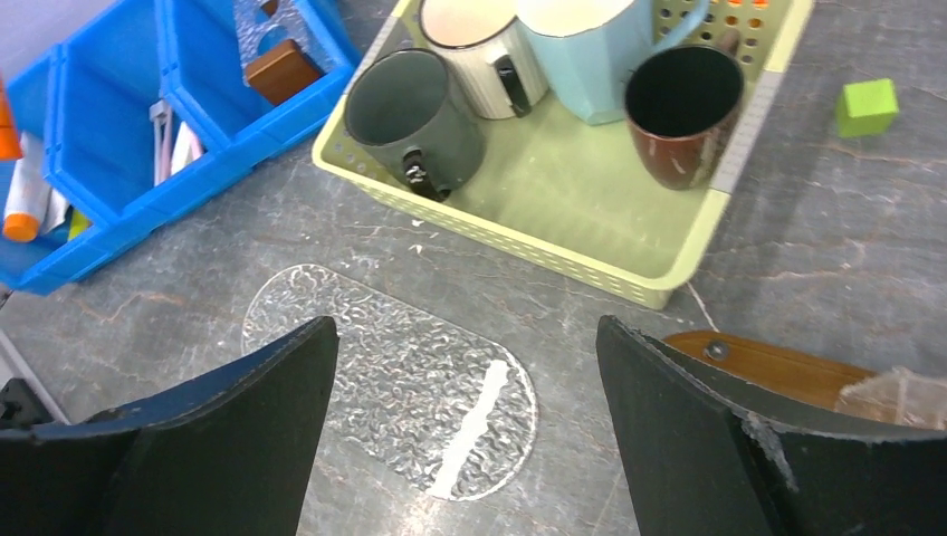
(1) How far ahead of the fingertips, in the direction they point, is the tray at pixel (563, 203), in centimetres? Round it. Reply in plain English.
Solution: Moving straight along its axis, the tool tip reaches the level of the tray at pixel (563, 203) after 20 centimetres.
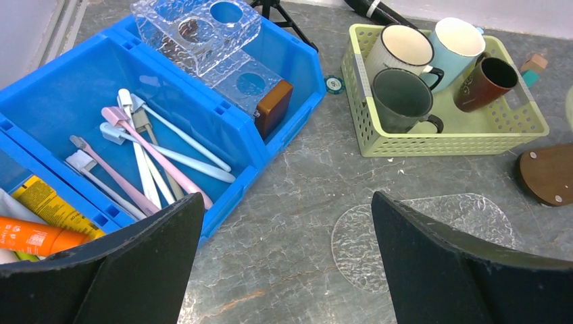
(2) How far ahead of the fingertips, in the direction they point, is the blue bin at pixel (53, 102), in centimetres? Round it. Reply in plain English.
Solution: Moving straight along its axis, the tool tip reaches the level of the blue bin at pixel (53, 102) after 18 centimetres.
